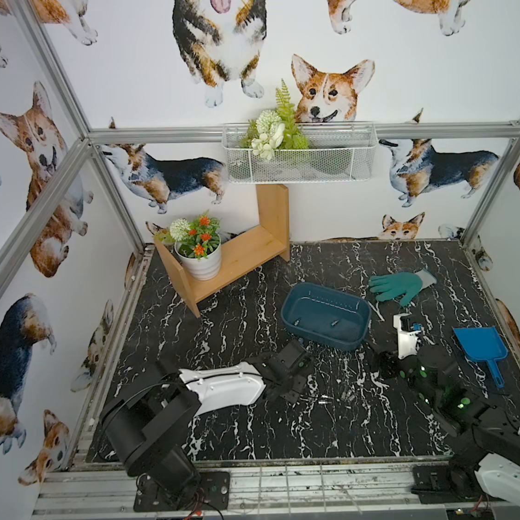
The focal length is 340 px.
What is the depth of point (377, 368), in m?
0.764
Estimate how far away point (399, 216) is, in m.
1.210
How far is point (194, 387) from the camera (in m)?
0.505
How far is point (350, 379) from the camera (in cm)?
91.8
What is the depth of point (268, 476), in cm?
78.0
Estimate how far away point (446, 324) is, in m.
1.023
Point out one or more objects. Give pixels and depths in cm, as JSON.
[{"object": "teal plastic storage box", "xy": [329, 317], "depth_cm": 104.9}, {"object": "blue plastic dustpan", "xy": [480, 344], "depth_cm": 97.8}, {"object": "green work glove", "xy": [387, 287], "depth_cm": 109.8}, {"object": "white pot with flowers", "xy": [197, 244], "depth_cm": 94.4}, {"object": "wooden shelf", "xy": [243, 254], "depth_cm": 113.8}]
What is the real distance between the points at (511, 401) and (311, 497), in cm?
55.4
